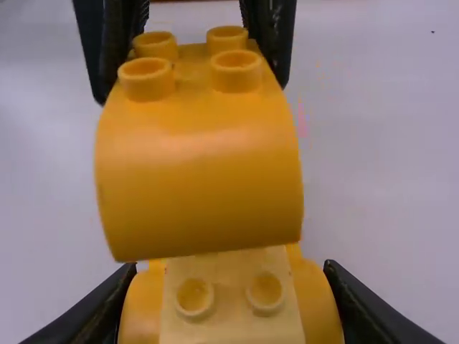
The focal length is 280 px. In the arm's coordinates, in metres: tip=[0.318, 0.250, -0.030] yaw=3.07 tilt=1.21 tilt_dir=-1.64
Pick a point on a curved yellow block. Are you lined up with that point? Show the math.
Curved yellow block: at (198, 171)
Where the gripper would land, going straight down: (232, 278)
Offset right in the image ≈ -0.004 m
Offset up in the image ≈ -0.008 m (measured in the arm's xy plane; from this camera angle, the point appears above the landing spot)
Image right, in the arm's axes = (cos(yaw), sin(yaw)) = (cos(3.07), sin(3.07)) = (-0.997, 0.072)
Image up, in the arm's axes = (-sin(yaw), cos(yaw)) = (-0.072, -0.997)
Move = offset right × image right + offset up × image up = -0.004 × (-0.997, 0.072) + (-0.008) × (-0.072, -0.997) = (0.005, 0.008) m
Target = tip + move = (0.318, 0.250) + (0.005, 0.008) = (0.323, 0.258) m
Length of the move = √(0.005² + 0.008²) = 0.009 m
Lined up (within 0.02 m)? 0.009 < 0.02, so yes
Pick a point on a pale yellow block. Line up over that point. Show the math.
Pale yellow block: at (226, 320)
Where the gripper would land, going straight down: (232, 278)
Offset right in the image ≈ 0.000 m
Offset up in the image ≈ -0.021 m
Image right, in the arm's axes = (cos(yaw), sin(yaw)) = (cos(3.07), sin(3.07)) = (-0.997, 0.072)
Image up, in the arm's axes = (-sin(yaw), cos(yaw)) = (-0.072, -0.997)
Move = offset right × image right + offset up × image up = 0.000 × (-0.997, 0.072) + (-0.021) × (-0.072, -0.997) = (0.002, 0.021) m
Target = tip + move = (0.318, 0.250) + (0.002, 0.021) = (0.320, 0.271) m
Length of the move = √(0.002² + 0.021²) = 0.021 m
Lined up before the move (within 0.02 m)? 0.021 ≥ 0.02, so no
